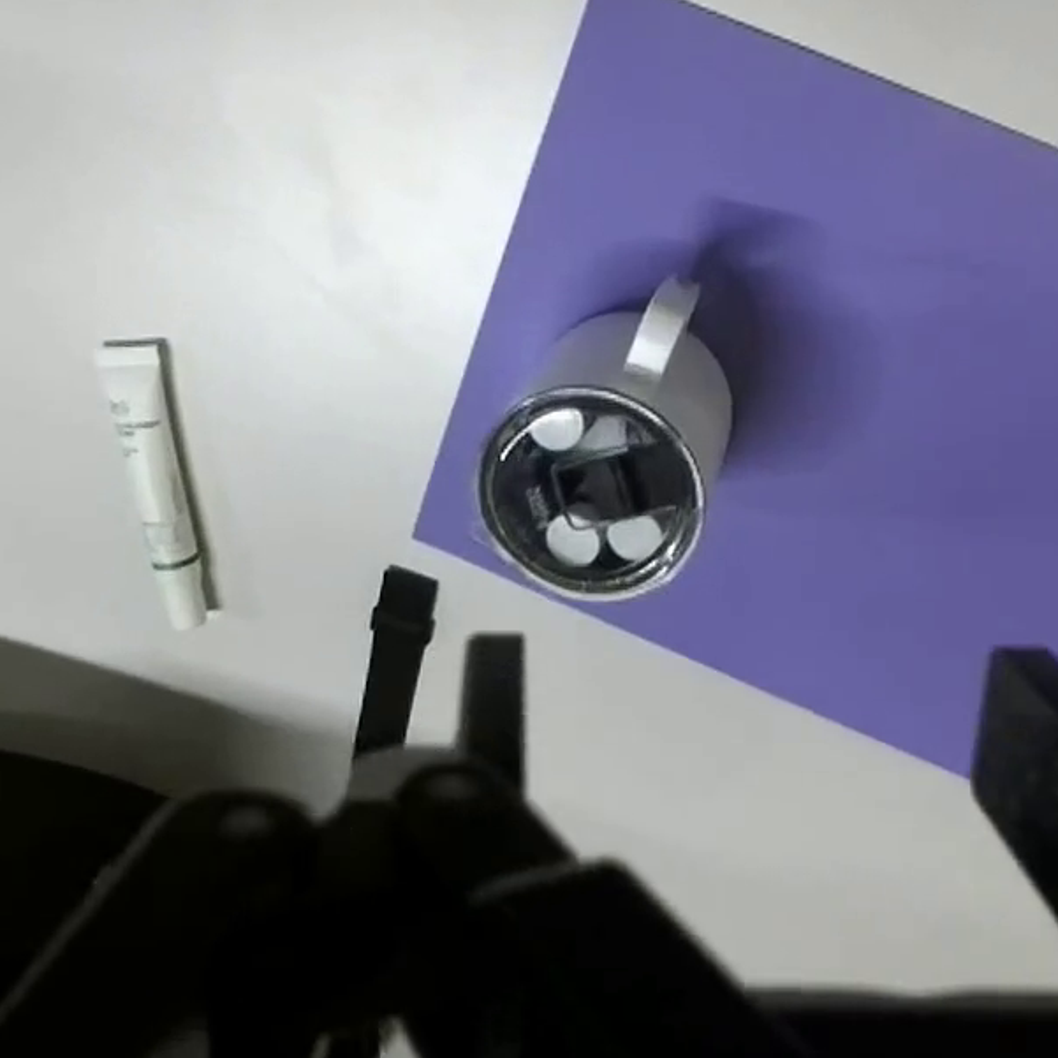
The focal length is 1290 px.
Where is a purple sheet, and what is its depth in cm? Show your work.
Location: (1055, 368)
Edge pixels: (790, 701), (1018, 134)
Apparent span = √((1018 − 790)² + (701 − 134)²) = 611 px
Actual span ≈ 26.0 cm
Distance from the camera = focal length × actual span / apparent span = 1290 × 26.0 / 611 = 54.9 cm
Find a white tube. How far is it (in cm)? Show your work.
Location: (132, 372)
Edge pixels: (127, 342), (179, 630)
Apparent span = √((179 − 127)² + (630 − 342)²) = 293 px
Actual span ≈ 14.5 cm
Distance from the camera = focal length × actual span / apparent span = 1290 × 14.5 / 293 = 63.8 cm
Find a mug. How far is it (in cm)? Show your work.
Location: (601, 456)
Edge pixels: (533, 577), (700, 340)
Apparent span = √((700 − 533)² + (577 − 340)²) = 290 px
Actual span ≈ 11.6 cm
Distance from the camera = focal length × actual span / apparent span = 1290 × 11.6 / 290 = 51.6 cm
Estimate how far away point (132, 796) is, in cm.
71.6
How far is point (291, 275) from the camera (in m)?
0.569
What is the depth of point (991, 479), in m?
0.530
